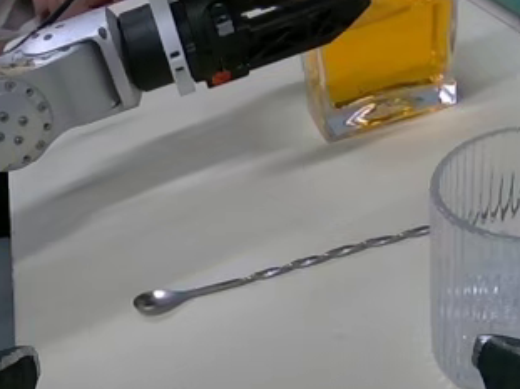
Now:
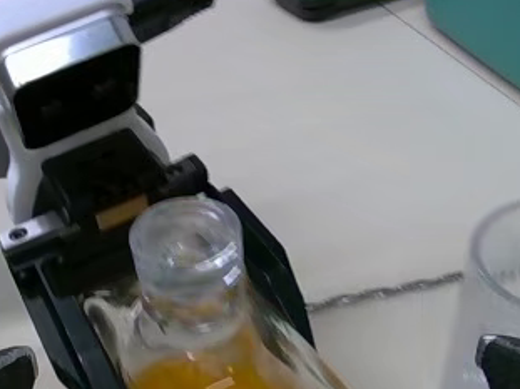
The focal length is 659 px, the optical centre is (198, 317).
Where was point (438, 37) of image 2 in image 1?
out of view
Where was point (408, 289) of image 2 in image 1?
[410, 235]
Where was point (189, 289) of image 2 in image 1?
moved
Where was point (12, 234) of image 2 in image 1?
moved
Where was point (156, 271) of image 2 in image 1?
moved
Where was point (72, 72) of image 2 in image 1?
moved
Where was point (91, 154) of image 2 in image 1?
moved
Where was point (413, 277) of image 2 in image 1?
[416, 224]
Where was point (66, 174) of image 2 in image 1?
moved
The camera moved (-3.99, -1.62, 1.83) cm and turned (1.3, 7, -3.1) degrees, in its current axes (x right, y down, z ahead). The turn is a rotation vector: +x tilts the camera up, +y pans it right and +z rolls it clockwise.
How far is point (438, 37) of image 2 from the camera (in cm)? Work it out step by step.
In image 1: out of view, so can't triangulate
Depth ≈ 55.2 cm
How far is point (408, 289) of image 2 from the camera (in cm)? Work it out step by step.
In image 1: (410, 235)
Lens distortion: small
Corrected for the turn = (410, 235) rotated by (-1.3, -7, 3.1) degrees = (327, 262)
Shift in x = 327 − 408 = -81 px
Pixels from centre = 327 − 198 = 129 px
Depth = (focal length × move right − pixels from centre × move ahead) ÷ shift = (659 × (-3.99) − 129 × 1.83) ÷ (-81) = (-2629.41 − 236.07) ÷ (-81) = -2865.48 ÷ (-81) = 35.4 cm
